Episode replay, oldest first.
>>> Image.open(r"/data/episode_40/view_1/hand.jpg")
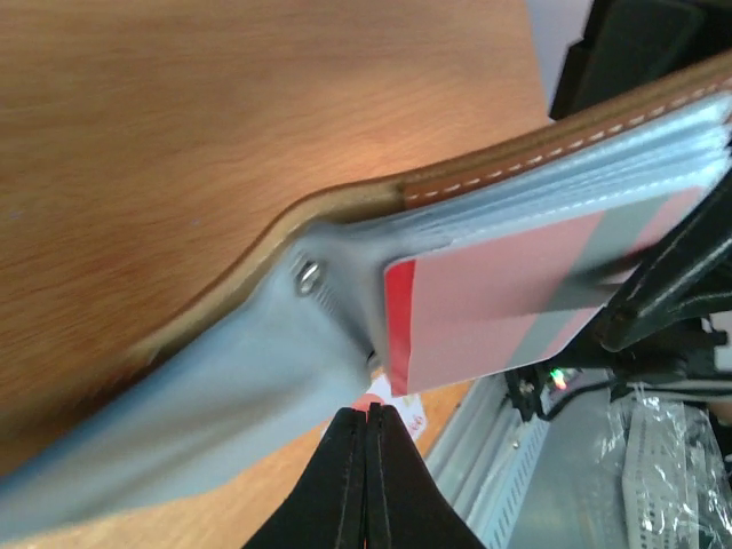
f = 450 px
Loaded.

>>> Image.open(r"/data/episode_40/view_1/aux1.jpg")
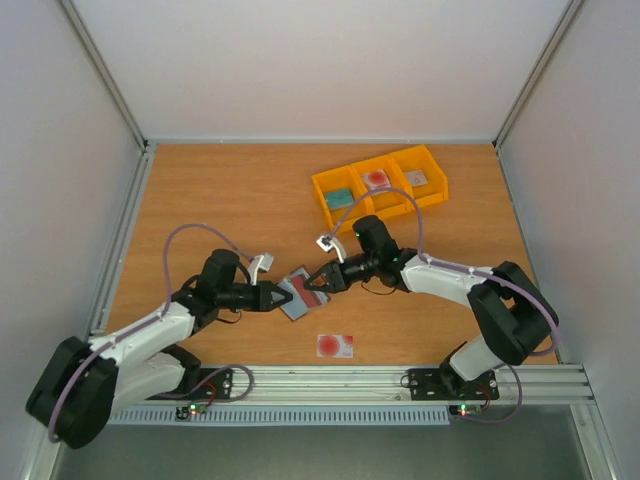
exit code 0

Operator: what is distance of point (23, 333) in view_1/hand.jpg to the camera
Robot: 12.3 centimeters.
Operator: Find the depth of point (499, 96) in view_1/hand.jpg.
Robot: 45.8 centimeters.
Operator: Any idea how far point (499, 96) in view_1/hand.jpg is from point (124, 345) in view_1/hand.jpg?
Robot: 43.3 centimeters.
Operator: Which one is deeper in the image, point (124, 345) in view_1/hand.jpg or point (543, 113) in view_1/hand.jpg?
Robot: Point (543, 113) in view_1/hand.jpg.
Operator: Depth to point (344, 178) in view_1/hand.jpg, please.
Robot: 24.2 centimeters.
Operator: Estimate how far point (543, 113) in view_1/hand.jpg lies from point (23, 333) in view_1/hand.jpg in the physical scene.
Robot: 62.1 centimeters.
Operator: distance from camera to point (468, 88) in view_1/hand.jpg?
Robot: 39.3 centimeters.
